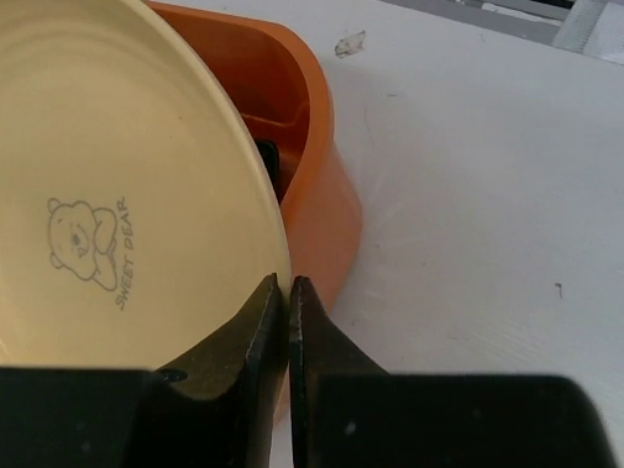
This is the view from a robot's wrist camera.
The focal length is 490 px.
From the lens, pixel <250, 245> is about 0.150 m away.
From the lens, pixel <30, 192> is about 0.188 m away.
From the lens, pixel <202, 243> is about 0.161 m away.
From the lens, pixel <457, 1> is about 0.423 m away.
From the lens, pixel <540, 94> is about 0.362 m away.
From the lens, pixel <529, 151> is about 0.352 m away.
